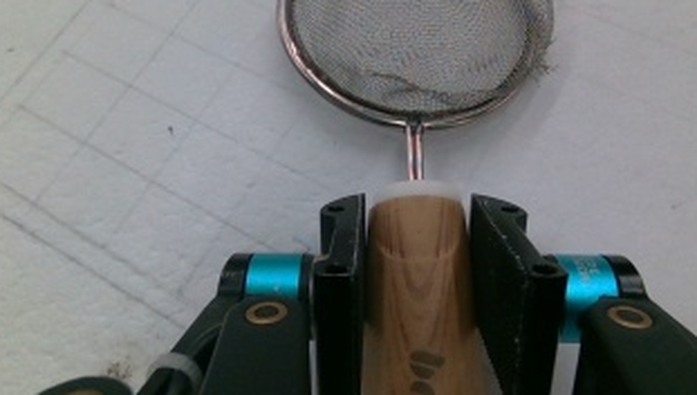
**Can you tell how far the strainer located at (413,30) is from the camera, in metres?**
Approximately 0.119 metres.

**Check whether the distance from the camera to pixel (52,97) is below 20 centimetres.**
Yep.

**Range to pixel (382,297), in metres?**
Approximately 0.080 metres.

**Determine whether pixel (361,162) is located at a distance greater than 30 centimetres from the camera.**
Nope.

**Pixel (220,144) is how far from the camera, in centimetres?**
Approximately 12.8 centimetres.

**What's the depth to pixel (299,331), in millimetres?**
Approximately 63 millimetres.

